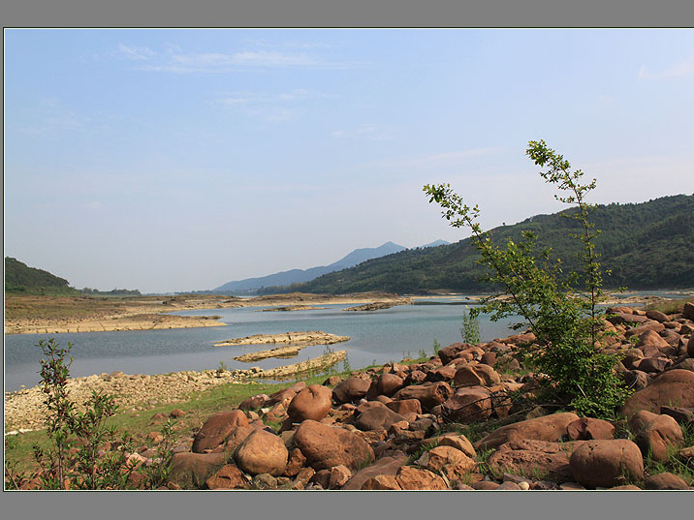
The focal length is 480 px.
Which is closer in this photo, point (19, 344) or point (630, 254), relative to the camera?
point (19, 344)

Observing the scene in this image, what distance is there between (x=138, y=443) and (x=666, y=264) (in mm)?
75857

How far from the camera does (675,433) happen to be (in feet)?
16.3

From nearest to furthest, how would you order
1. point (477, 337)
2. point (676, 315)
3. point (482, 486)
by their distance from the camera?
point (482, 486) → point (676, 315) → point (477, 337)

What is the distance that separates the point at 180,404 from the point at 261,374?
24.1 ft

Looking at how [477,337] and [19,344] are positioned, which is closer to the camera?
[477,337]

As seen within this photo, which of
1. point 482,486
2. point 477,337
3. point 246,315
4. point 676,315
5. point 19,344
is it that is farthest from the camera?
point 246,315

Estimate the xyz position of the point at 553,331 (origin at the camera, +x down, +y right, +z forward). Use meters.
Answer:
(0.96, 2.78, 6.46)

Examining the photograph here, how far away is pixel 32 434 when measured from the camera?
36.6 feet

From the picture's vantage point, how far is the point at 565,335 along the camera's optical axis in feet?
20.8

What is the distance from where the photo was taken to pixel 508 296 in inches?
284

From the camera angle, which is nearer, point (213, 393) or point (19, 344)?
point (213, 393)

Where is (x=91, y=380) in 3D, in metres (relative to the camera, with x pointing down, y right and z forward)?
(4.95, -10.50, 20.02)

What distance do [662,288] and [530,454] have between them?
7119 centimetres

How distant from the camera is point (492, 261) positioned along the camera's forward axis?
662 cm

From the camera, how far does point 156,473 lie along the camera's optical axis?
6.19 meters

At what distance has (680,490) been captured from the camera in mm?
4256

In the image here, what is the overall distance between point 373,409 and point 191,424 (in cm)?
454

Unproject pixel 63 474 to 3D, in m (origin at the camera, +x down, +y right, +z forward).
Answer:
(2.51, -3.30, 5.67)

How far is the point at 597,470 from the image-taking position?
4555mm

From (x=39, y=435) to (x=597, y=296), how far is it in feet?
38.6

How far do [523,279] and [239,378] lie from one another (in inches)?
624

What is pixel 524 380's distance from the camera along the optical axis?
30.6 ft
